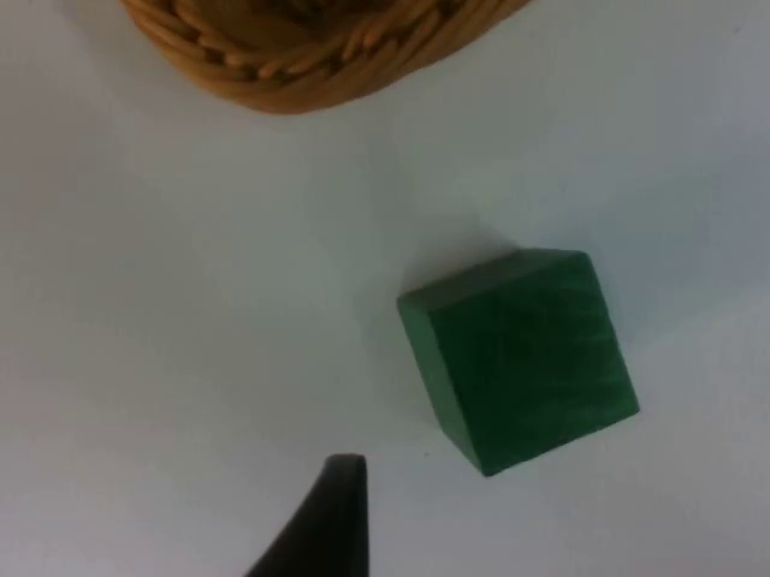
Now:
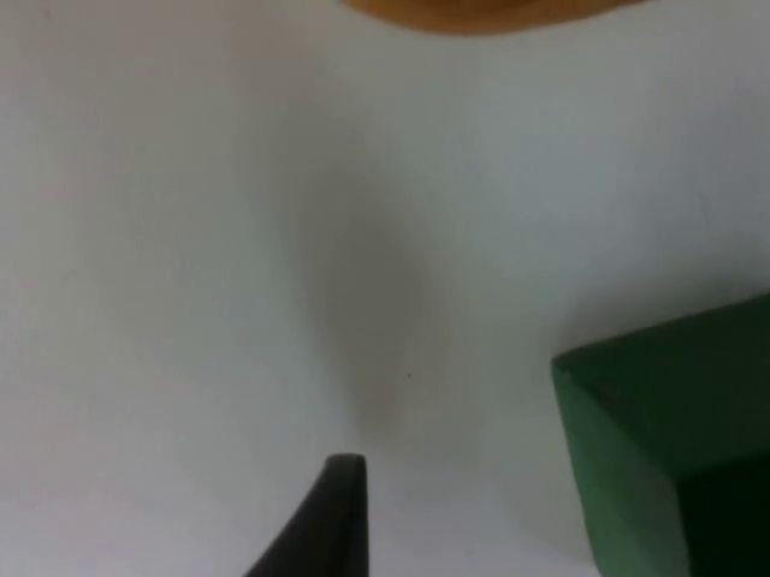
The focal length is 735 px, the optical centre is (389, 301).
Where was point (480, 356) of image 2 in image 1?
[356, 295]
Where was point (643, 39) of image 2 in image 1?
[425, 107]
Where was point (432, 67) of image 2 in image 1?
[309, 130]
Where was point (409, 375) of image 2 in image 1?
[314, 309]
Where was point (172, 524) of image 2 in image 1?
[176, 413]
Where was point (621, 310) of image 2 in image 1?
[436, 261]
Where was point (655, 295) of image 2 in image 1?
[454, 251]
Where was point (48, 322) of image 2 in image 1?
[96, 291]
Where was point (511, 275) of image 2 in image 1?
[369, 245]
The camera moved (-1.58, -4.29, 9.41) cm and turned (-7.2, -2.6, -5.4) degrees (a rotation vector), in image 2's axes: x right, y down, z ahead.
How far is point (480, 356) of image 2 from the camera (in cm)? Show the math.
Match in image 1: (356, 295)
Lens distortion: small
Without the rotation = (356, 295) rotated by (7.2, 2.6, 5.4) degrees = (394, 201)
Shift in y = 201 - 356 = -155 px
Pixels from centre = 201 - 301 = -100 px
Depth = (focal length * move down - pixels from centre * move ahead) / shift = (735 * (-4.29) - (-100) * 9.41) / (-155) = (-3153.15 - (-941)) / (-155) = -2212.15 / (-155) = 14.3 cm
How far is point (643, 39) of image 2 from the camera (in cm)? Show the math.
Match in image 1: (425, 107)
Lens distortion: small
Without the rotation = (425, 107) rotated by (7.2, 2.6, 5.4) degrees = (484, 10)
Shift in x = 484 - 643 = -159 px
Pixels from centre = 484 - 389 = 95 px
Depth = (focal length * move right - pixels from centre * move ahead) / shift = (735 * (-1.58) - 95 * 9.41) / (-159) = (-1161.3 - 893.95) / (-159) = -2055.25 / (-159) = 12.9 cm
